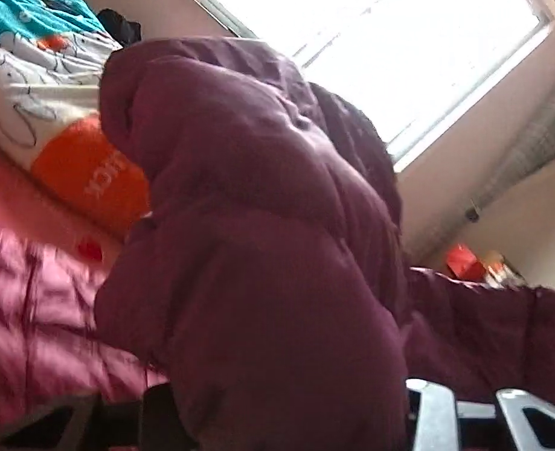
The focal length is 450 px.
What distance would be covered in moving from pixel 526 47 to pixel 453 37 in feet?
1.21

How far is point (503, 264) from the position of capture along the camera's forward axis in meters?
1.61

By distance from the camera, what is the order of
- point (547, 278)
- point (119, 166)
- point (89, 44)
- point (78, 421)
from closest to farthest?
point (78, 421) → point (119, 166) → point (89, 44) → point (547, 278)

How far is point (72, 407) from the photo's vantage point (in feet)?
0.28

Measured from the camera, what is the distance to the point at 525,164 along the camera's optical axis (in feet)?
6.04

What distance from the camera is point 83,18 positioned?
0.97m

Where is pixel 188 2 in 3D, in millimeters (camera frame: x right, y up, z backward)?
(-425, 1053, -1909)

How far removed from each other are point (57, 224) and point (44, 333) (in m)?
0.34

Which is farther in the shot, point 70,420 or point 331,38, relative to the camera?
point 331,38

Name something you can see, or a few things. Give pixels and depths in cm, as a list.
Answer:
- bright quilt [20, 76]: 62.6 cm
- maroon quilted garment [14, 318]: 29.7 cm

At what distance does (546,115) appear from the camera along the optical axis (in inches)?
70.03

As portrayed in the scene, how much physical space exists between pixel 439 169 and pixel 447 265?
0.47 m

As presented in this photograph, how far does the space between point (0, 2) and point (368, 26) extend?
1673mm

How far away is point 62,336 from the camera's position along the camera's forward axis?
322 millimetres

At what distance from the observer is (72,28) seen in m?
0.88

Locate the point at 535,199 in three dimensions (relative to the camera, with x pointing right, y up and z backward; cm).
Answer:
(122.3, 14.3, -189.4)

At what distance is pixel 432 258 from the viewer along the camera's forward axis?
2.01 metres

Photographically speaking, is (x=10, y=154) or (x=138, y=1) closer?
(x=10, y=154)
